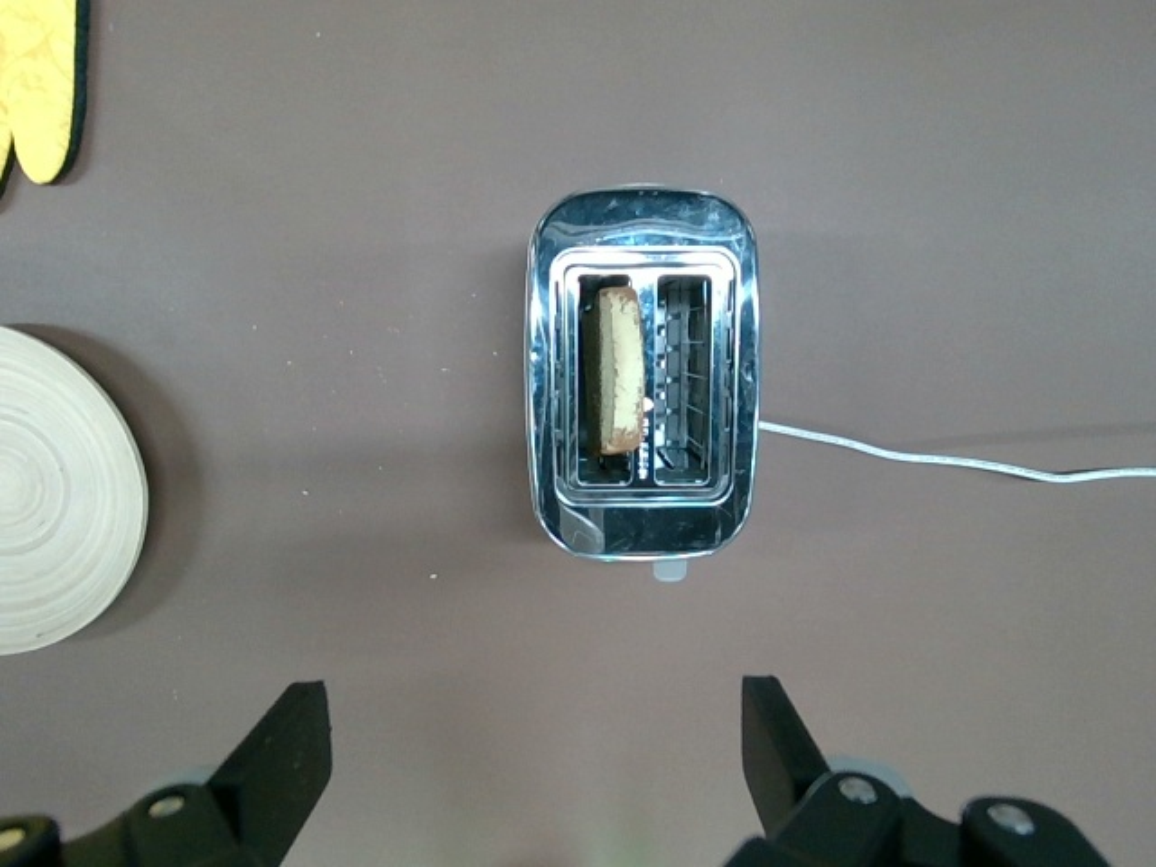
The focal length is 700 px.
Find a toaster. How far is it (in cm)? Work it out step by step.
Location: (642, 237)
Edge pixels: (638, 186), (658, 561)
Size in pixels = √((658 − 638)² + (561 − 186)²) = 376 px
Physical size ≈ 24.6 cm
Depth = focal length × physical size / size in pixels = 700 × 24.6 / 376 = 45.8 cm
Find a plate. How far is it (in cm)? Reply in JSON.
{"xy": [55, 488], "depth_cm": 63.6}
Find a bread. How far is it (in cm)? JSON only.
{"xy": [620, 372], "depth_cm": 41.1}
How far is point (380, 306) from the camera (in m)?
0.626
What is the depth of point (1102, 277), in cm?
62.1
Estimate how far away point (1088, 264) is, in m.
0.619
